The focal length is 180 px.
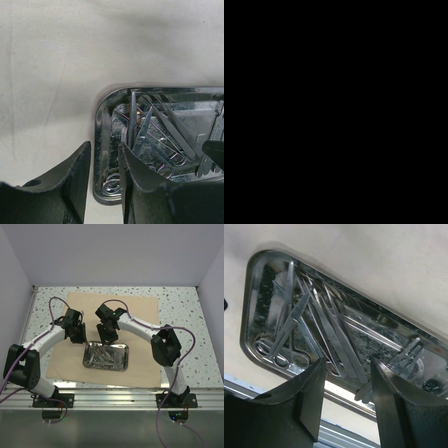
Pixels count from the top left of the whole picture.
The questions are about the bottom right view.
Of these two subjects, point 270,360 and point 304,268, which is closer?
point 304,268

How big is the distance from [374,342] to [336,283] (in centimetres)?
7.4

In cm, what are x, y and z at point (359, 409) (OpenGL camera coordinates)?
(3.5, -11.0, -27.0)

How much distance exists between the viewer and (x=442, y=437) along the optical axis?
0.130 feet

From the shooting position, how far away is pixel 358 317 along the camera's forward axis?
0.602 ft

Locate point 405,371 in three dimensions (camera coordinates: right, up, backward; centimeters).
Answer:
(8.0, -4.1, -20.5)

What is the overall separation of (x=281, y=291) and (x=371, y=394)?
0.563 feet

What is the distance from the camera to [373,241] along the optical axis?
0.141 m

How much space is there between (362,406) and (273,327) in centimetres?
16.6

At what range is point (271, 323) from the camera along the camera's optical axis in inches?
8.75

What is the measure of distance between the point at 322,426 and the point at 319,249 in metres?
0.301

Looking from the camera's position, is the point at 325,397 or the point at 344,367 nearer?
the point at 344,367

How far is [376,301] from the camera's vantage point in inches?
6.63

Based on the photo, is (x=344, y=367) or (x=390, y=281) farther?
(x=344, y=367)

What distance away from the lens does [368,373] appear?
0.736 feet

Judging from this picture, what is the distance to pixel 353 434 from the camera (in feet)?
1.088

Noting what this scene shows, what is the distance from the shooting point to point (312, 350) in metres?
0.227

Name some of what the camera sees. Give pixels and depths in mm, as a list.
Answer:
- instruments (327, 327): 199 mm
